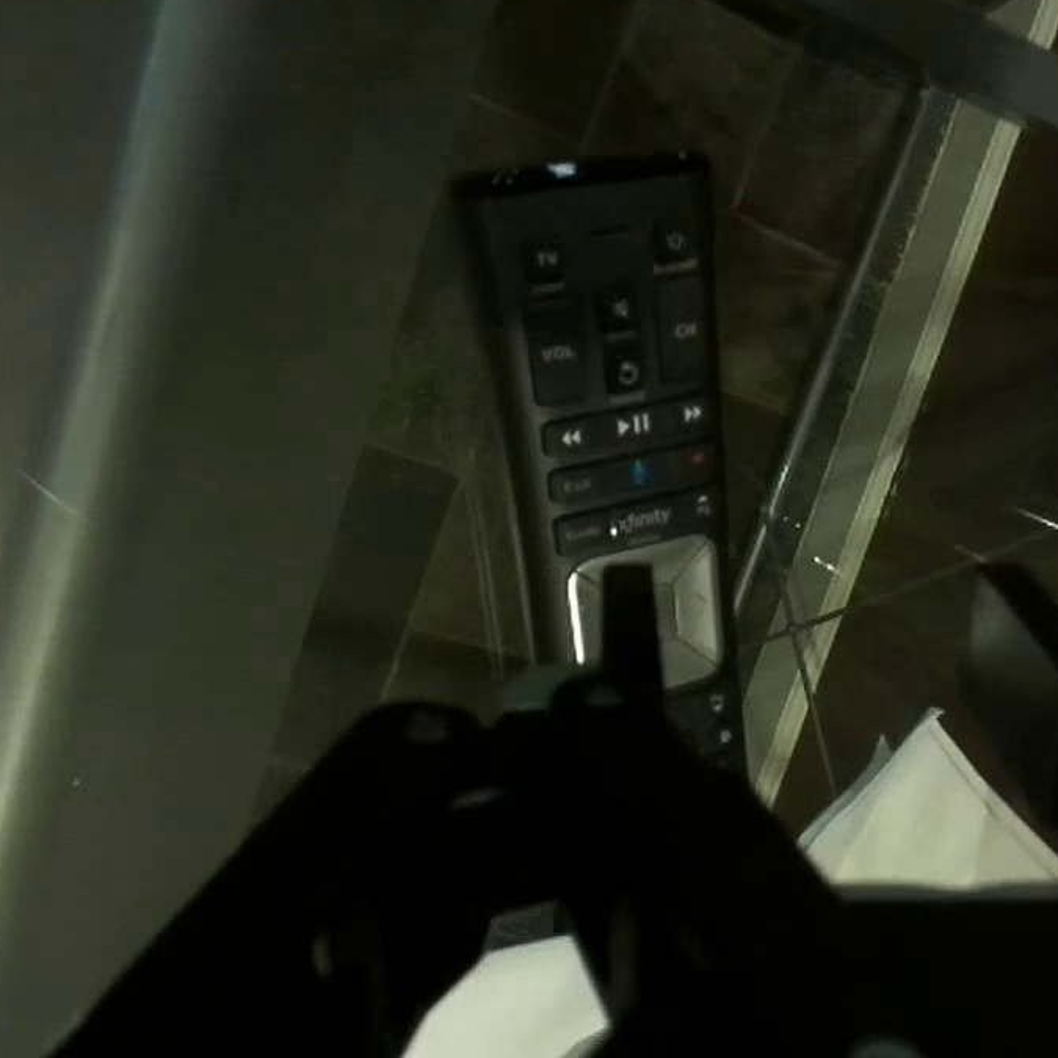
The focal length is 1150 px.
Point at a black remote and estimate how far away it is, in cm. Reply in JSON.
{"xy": [593, 237], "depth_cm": 21.7}
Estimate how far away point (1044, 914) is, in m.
0.094
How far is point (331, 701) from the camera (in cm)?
26.0
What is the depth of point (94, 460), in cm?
22.8
